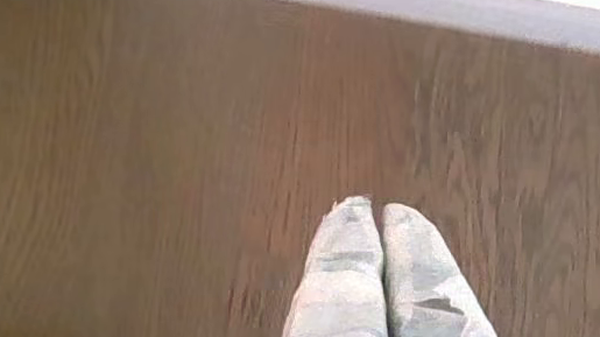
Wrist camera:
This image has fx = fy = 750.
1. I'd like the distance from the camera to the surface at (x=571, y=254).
26.1 inches
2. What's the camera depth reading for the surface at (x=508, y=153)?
26.7 inches
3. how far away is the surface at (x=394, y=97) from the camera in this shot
27.0 inches
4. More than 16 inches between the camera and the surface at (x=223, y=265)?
yes
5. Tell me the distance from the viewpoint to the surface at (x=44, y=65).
26.9 inches
